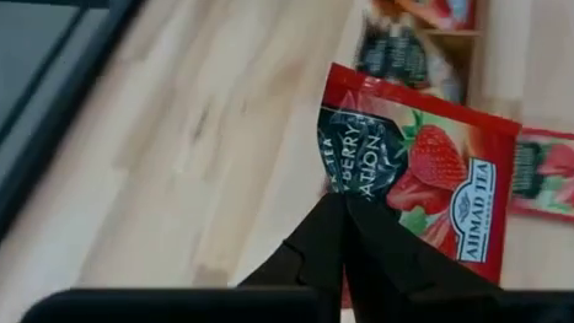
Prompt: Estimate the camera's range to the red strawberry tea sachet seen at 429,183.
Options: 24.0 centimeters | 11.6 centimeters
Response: 11.6 centimeters

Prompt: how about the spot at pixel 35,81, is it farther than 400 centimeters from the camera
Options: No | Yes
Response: No

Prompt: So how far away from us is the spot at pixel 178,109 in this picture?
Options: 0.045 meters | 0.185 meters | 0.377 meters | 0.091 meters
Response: 0.377 meters

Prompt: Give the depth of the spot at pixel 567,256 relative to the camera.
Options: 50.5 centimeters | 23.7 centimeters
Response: 23.7 centimeters

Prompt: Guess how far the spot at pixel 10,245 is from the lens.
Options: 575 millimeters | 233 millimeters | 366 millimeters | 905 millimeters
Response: 366 millimeters

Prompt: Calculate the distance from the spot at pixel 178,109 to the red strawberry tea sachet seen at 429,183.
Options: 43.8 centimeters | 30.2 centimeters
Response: 30.2 centimeters

